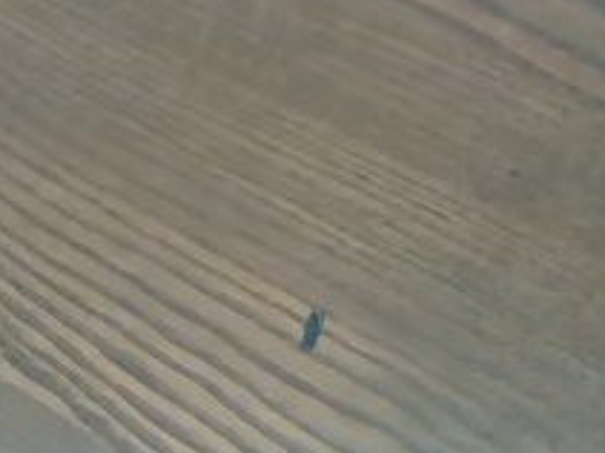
Pixel (511, 136) — depth?
A: 0.335 metres
B: 0.220 metres
C: 0.511 metres
D: 0.144 metres
A
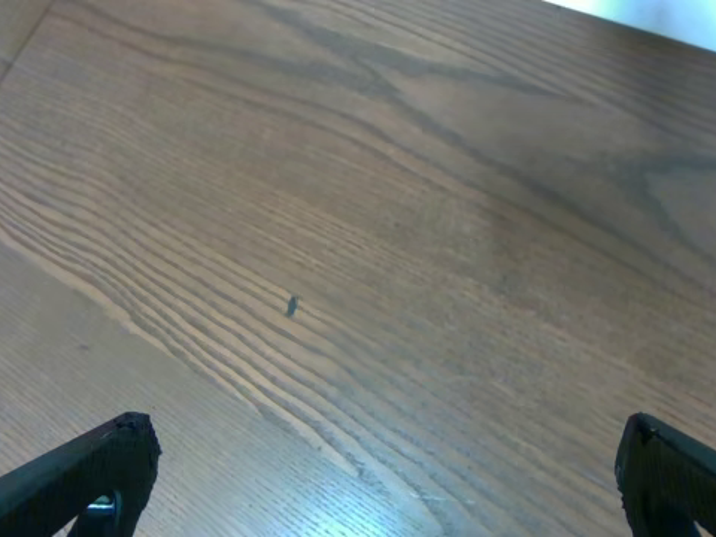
Pixel (245, 311) — depth?
A: 0.350 metres
B: 0.183 metres
C: 0.050 metres
D: 0.096 metres
A
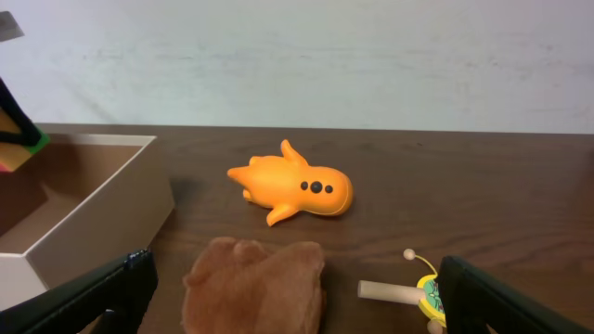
Pixel (566, 253) — depth?
A: 0.182 metres
B: 0.319 metres
C: 0.104 metres
D: 0.059 metres
B
